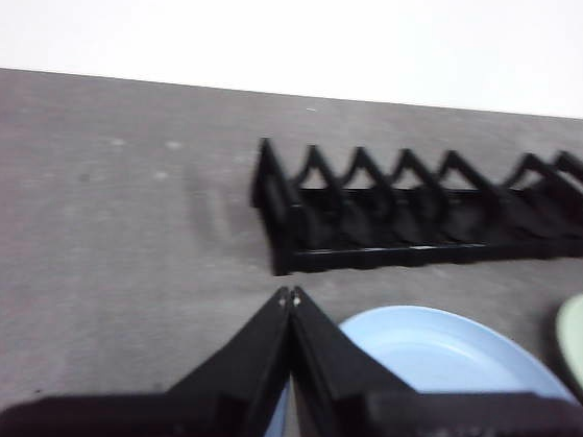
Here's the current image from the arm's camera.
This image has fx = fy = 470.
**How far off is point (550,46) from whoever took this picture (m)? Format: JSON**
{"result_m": 0.86}

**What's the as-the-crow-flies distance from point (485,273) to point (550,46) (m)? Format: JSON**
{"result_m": 0.59}

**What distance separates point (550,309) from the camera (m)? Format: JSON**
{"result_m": 0.46}

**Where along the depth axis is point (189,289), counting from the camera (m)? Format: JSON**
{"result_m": 0.39}

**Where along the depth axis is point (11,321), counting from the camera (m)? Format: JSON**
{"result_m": 0.33}

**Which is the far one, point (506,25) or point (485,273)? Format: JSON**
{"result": "point (506,25)"}

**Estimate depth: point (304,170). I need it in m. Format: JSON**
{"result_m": 0.49}

